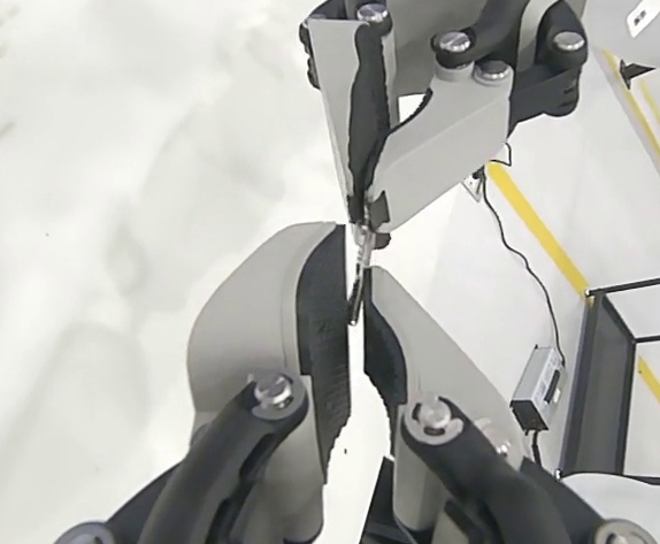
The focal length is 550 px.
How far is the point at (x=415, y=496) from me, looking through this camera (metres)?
around 0.09 metres
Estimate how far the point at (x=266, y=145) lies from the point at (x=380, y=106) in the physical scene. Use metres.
around 0.20 metres
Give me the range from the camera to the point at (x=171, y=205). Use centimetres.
around 29 centimetres
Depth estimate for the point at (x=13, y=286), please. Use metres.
around 0.23 metres
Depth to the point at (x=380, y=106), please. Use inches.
around 6 inches
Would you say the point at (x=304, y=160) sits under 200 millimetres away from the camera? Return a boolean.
false
